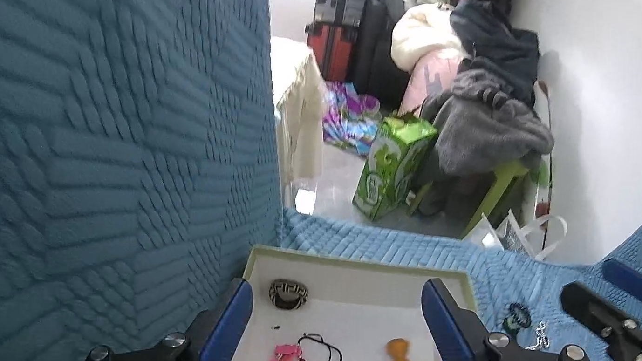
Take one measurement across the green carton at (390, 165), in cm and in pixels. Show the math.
Actual size ~ 38.7 cm
Endpoints: (365, 216), (415, 115)
Size in the image = sqrt((415 - 365)**2 + (216 - 115)**2) = 113 px
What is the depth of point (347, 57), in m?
1.42
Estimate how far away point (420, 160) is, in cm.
93.7
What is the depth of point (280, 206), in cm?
42.9
